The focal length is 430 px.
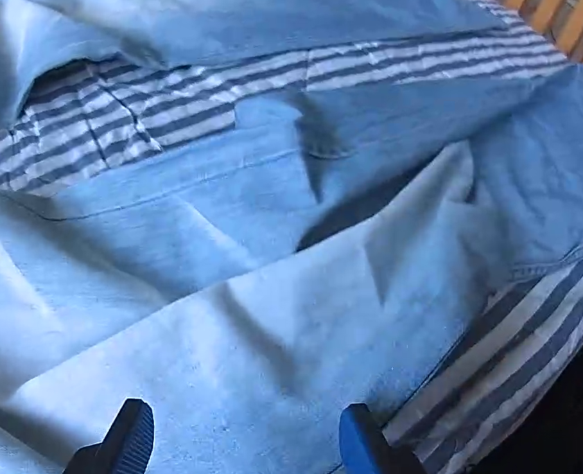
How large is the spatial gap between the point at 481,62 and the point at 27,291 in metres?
0.45

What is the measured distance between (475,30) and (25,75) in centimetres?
46.8

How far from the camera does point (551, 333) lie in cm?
21.9

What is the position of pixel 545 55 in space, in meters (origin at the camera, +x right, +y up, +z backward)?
(0.343, 0.252, -0.457)

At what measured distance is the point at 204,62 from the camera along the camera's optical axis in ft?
0.99

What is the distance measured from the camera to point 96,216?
0.19 metres

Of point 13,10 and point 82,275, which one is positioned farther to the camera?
point 13,10

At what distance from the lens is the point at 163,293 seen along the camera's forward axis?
0.18 m

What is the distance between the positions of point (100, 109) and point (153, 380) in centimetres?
20.0

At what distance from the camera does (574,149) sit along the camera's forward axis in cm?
33.4

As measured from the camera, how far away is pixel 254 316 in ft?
0.53

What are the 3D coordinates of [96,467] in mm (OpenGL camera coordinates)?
(-39, -46, -70)

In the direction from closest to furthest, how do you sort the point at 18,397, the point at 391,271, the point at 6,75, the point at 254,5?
1. the point at 18,397
2. the point at 391,271
3. the point at 6,75
4. the point at 254,5

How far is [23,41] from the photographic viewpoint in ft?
0.81

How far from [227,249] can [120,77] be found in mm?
184

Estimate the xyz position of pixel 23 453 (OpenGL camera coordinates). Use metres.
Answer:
(-0.100, -0.079, -0.120)

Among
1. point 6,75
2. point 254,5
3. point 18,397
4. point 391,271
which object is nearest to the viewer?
point 18,397

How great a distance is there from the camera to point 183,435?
140 millimetres

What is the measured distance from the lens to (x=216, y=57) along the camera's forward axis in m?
0.31

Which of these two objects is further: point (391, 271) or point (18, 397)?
point (391, 271)

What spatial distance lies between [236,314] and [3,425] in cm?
11.0

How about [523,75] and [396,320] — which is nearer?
[396,320]

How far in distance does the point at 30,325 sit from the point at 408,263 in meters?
0.17
